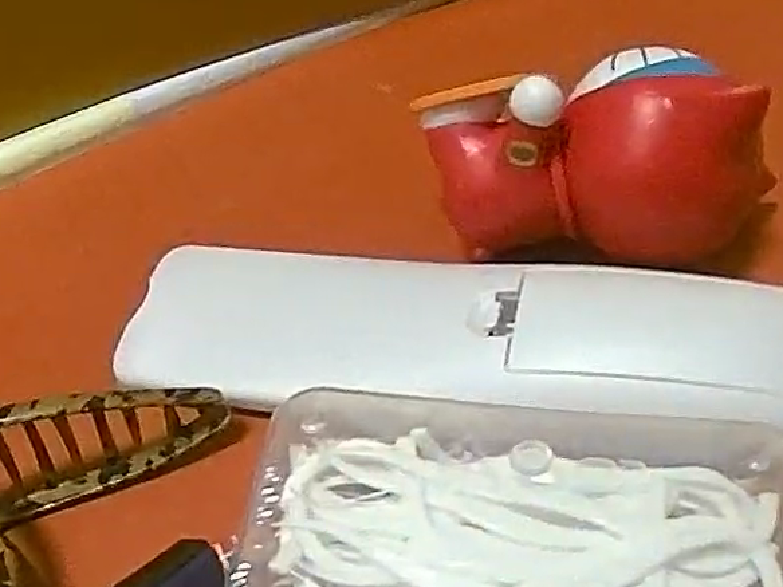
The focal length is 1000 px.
Horizontal direction for moving the small white remote to the red toy? (left/right) right
Ignoring horizontal offset, is the red toy down or up from the small white remote in the frame? up
Is the red toy narrow enough to fit in the gripper, which opens to 2 cm? (yes/no) no
